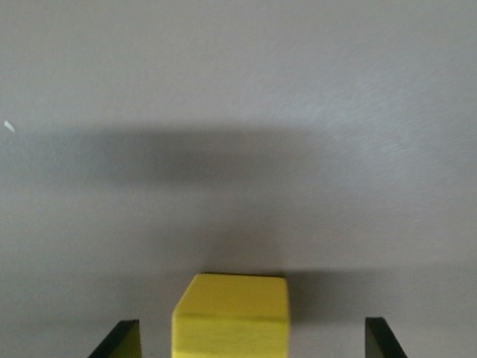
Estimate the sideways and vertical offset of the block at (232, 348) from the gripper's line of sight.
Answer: Left by 0.9 centimetres, then down by 0.9 centimetres
